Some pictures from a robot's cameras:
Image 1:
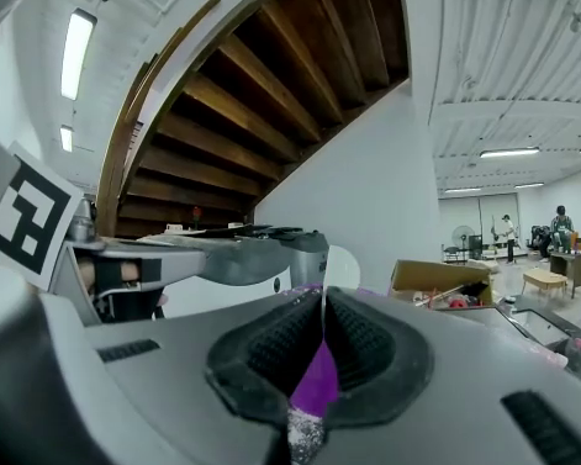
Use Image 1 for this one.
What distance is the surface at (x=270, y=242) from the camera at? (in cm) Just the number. 68.8
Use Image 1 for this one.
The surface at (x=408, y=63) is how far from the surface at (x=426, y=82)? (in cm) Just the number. 22.5
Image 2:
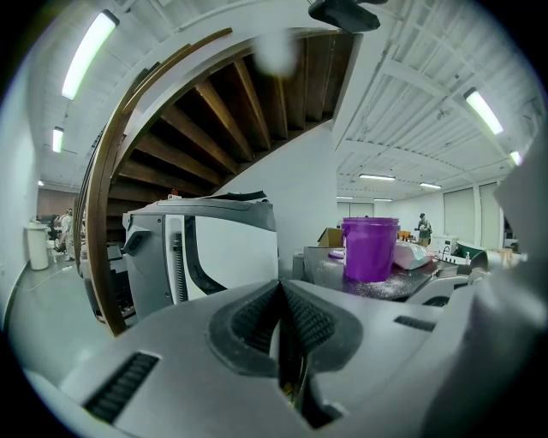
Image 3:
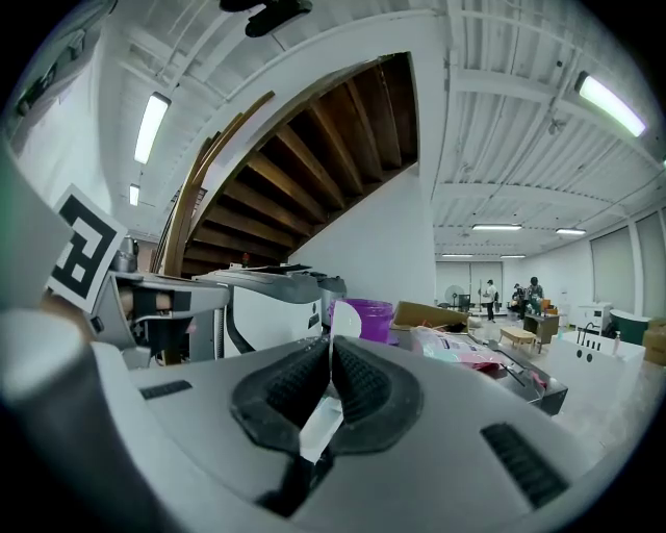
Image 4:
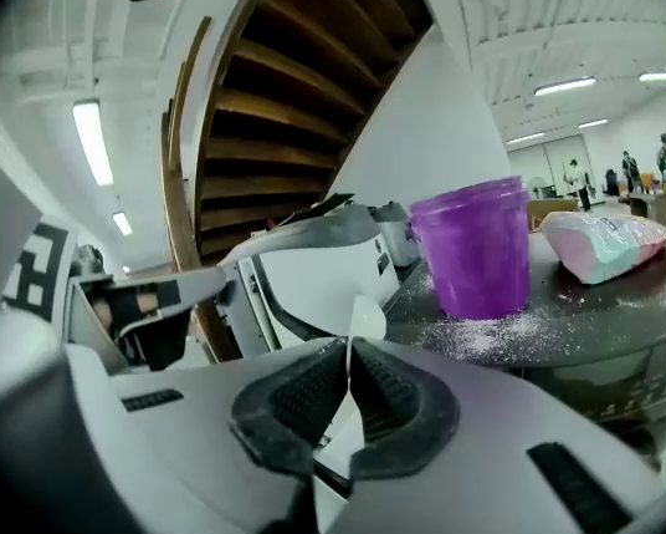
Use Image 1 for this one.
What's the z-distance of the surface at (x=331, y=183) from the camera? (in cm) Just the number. 159.3
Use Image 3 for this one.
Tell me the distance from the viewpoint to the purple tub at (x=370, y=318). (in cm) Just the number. 32.6
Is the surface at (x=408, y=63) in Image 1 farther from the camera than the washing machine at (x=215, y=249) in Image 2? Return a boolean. True
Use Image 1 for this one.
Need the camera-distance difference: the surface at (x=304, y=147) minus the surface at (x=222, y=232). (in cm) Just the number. 97.0
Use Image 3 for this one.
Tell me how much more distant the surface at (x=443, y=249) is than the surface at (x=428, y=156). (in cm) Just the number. 250.2
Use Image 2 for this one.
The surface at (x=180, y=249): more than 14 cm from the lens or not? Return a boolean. True
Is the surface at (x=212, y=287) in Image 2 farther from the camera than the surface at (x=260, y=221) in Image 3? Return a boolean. False
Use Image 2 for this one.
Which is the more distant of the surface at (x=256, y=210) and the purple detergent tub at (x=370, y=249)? surface at (x=256, y=210)
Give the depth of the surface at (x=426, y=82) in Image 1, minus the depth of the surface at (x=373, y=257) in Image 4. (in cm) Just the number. 39.7
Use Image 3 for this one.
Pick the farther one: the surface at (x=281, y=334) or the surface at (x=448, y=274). surface at (x=448, y=274)
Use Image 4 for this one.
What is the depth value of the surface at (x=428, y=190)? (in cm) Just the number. 132.8
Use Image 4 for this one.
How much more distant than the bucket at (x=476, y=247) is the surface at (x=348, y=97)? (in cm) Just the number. 91.3
